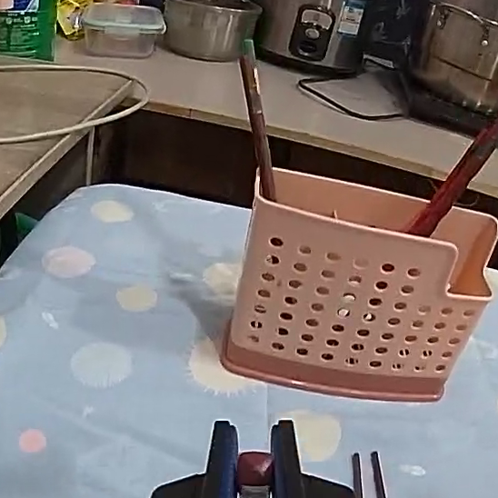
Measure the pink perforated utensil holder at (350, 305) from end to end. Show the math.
Real size ~ 15.8 cm
Endpoints: (341, 394), (384, 191)
Size in the image = sqrt((384 - 341)**2 + (394 - 191)**2) = 208 px
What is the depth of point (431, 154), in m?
0.82
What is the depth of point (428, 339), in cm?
40.6
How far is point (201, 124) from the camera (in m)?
0.89
